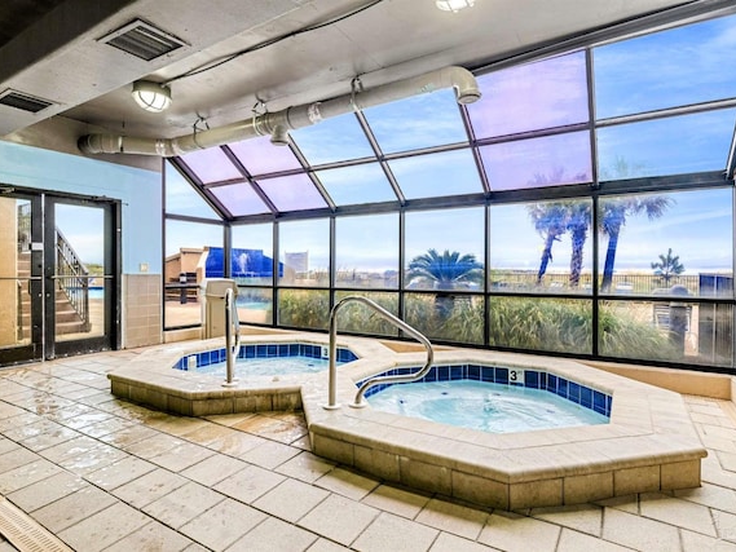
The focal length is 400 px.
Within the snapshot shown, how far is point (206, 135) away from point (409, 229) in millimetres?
3128

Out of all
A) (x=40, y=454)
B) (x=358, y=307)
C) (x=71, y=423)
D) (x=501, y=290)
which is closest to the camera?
(x=40, y=454)

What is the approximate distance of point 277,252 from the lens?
760 centimetres

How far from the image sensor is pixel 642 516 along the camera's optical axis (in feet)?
6.74

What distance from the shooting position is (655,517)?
2.04m

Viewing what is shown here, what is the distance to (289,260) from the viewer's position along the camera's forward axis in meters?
7.50

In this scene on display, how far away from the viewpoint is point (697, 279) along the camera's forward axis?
4.26 metres

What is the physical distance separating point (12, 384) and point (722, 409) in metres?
7.08

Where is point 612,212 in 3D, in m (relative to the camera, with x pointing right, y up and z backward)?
(2.87, 0.74, -4.72)

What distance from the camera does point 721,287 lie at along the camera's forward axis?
4.14 metres

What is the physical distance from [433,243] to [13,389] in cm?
526

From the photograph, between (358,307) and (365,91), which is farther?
(358,307)

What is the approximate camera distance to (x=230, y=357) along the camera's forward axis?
3598mm

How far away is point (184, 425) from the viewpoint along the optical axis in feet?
10.6

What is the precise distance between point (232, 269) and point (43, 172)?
135 inches

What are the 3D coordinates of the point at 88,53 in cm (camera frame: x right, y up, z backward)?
(-212, 169, -306)

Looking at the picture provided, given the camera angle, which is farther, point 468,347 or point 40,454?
point 468,347

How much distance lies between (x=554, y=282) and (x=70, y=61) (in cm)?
536

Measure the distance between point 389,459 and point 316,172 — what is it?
4775mm

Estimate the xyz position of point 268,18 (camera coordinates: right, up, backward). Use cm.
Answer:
(-66, 171, -268)

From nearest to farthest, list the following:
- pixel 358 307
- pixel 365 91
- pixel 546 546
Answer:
pixel 546 546
pixel 365 91
pixel 358 307

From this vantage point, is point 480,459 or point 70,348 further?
point 70,348

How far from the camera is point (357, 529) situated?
6.37ft
